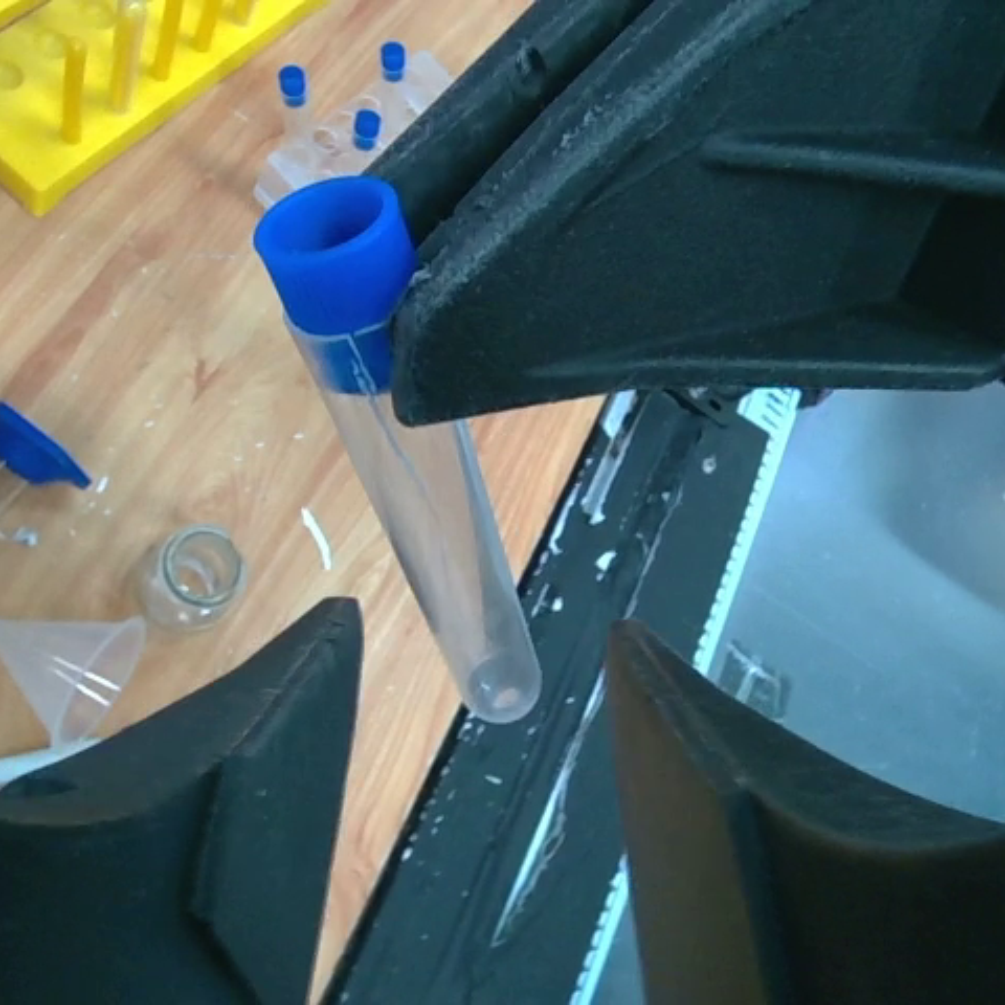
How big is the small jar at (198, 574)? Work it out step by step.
Actual size ≈ 4.5 cm
Edge pixels: (143, 610), (235, 551)
Size in pixels = √((235 − 143)² + (610 − 551)²) = 109 px
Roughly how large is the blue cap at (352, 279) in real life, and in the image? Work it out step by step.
Actual size ≈ 1.6 cm
Edge pixels: (310, 187), (389, 360)
Size in pixels = √((389 − 310)² + (360 − 187)²) = 190 px
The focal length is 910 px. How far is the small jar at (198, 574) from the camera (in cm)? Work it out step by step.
Depth = focal length × actual size ÷ size in pixels = 910 × 4.5 ÷ 109 = 37.6 cm
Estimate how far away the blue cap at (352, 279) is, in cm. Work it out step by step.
Depth = focal length × actual size ÷ size in pixels = 910 × 1.6 ÷ 190 = 7.7 cm
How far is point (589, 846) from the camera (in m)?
0.49
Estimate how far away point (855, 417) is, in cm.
66.9
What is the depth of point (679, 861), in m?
0.09
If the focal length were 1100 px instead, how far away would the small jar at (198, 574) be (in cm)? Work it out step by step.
Depth = focal length × actual size ÷ size in pixels = 1100 × 4.5 ÷ 109 = 45.4 cm
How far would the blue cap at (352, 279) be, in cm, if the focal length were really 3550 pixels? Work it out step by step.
Depth = focal length × actual size ÷ size in pixels = 3550 × 1.6 ÷ 190 = 29.9 cm
